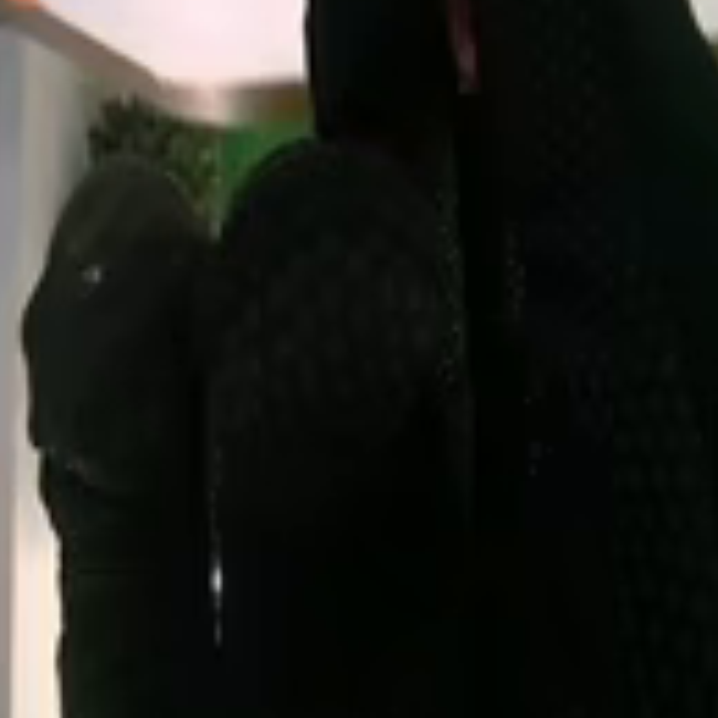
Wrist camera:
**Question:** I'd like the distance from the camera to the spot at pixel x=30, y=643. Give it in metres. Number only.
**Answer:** 2.74

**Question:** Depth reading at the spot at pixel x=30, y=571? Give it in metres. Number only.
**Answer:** 2.74

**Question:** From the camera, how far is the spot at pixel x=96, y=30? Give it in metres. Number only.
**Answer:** 0.24

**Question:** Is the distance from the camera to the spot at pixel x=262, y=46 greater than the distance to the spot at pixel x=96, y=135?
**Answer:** no

